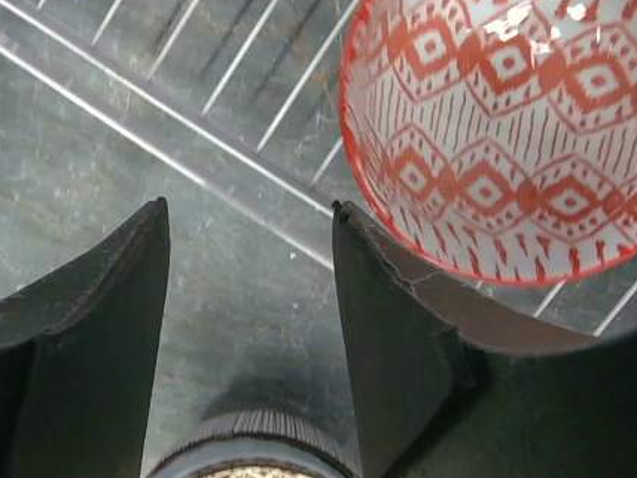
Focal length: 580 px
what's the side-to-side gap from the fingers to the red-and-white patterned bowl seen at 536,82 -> Should be 9.7 centimetres right.
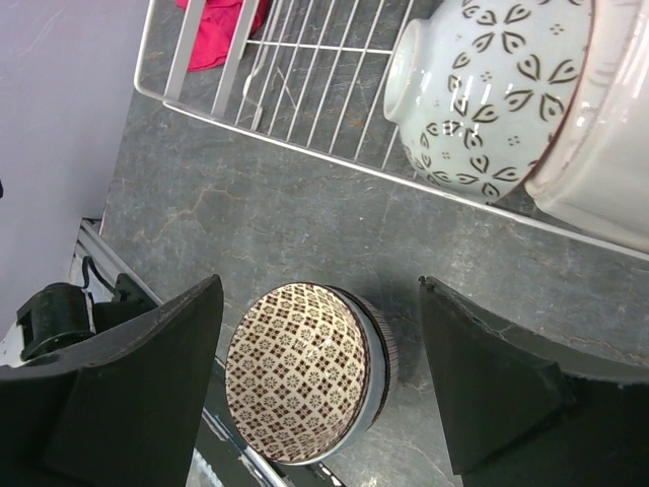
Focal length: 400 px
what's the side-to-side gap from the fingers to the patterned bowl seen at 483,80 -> Should be 6.7 centimetres right.
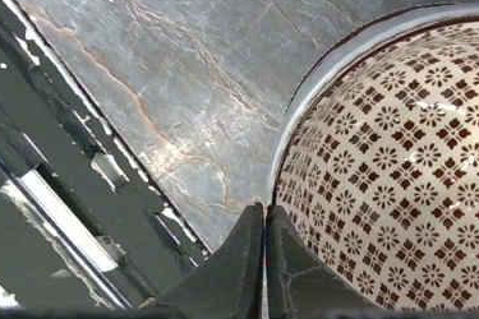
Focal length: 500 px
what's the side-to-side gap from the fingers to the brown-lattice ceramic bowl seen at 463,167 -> Should be 7.6 centimetres right.
